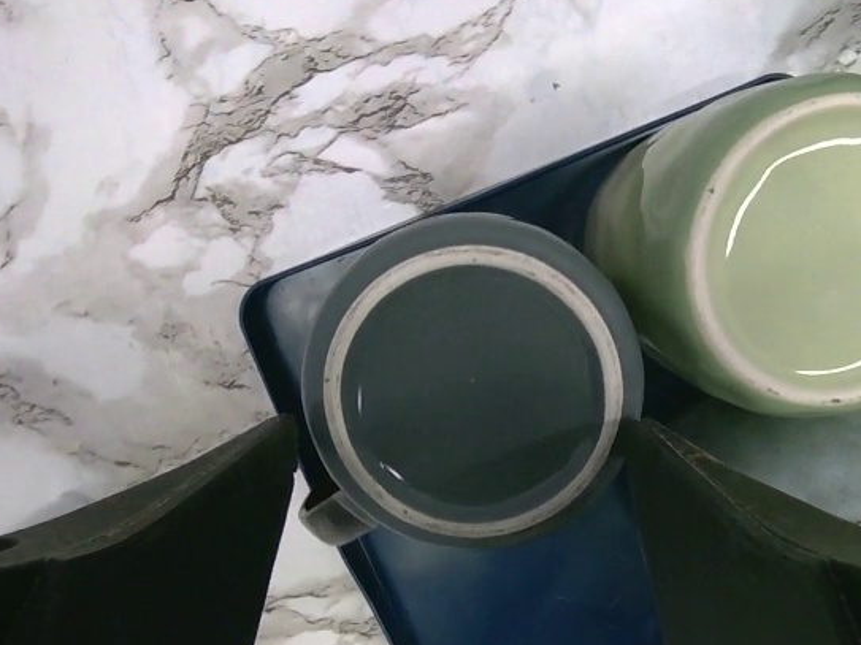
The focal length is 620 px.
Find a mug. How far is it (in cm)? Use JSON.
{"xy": [790, 241], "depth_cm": 14.0}
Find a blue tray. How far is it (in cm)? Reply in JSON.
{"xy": [530, 634], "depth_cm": 25.7}
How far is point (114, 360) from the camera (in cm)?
23.3
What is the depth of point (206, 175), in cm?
22.0
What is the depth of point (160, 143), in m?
0.217
